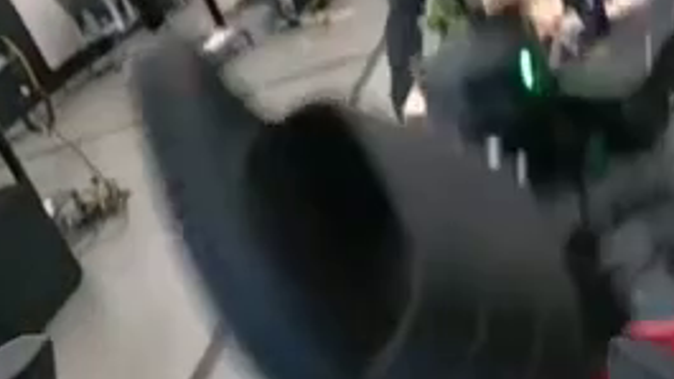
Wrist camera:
### Camera-to-spot at pixel <72, 331> range?
(A) 5.60 m
(B) 3.45 m
B

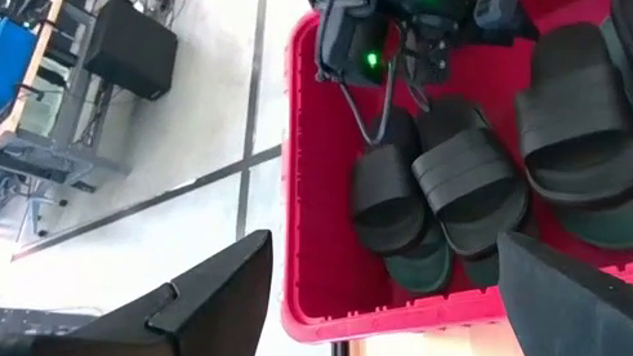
### Camera-to-spot at pixel <262, 89> range?
(A) 9.06 m
(B) 2.57 m
(C) 4.83 m
(D) 1.37 m
B

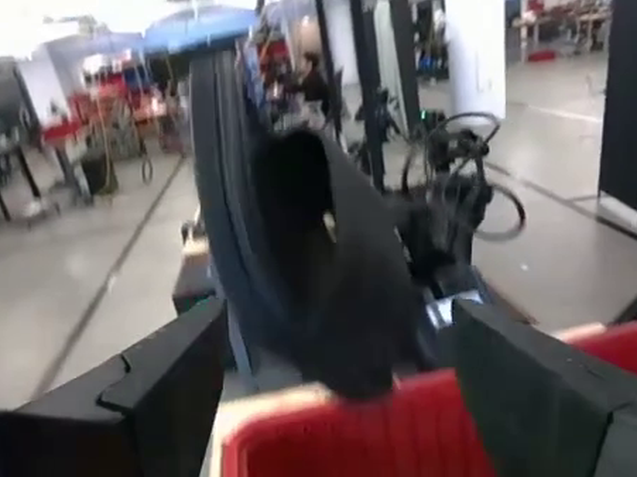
### Camera-to-spot at pixel <538, 237> range?
(A) 6.26 m
(B) 3.13 m
B

